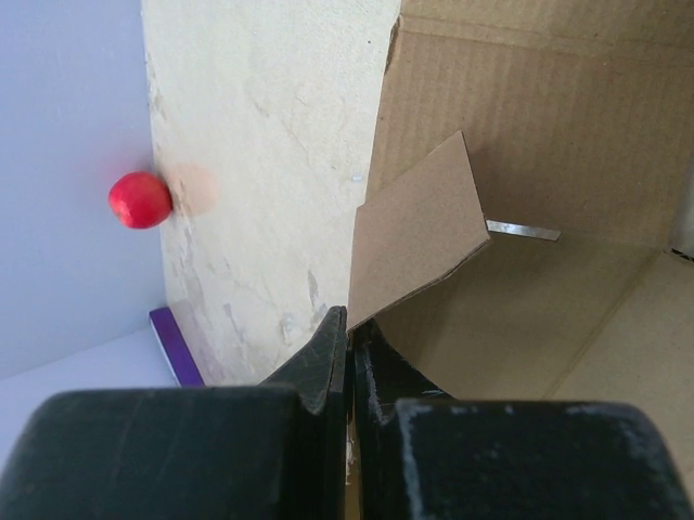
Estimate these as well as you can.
How far is it from pixel (111, 267) over to pixel (162, 85)? (in cm) Answer in JSON. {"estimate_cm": 36.5}
Depth reading at pixel (118, 186)? (in cm) Answer in JSON. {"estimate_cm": 55.9}
what's the real distance pixel (613, 379) to pixel (434, 272)
(in cm) Answer in JSON. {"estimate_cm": 11.6}
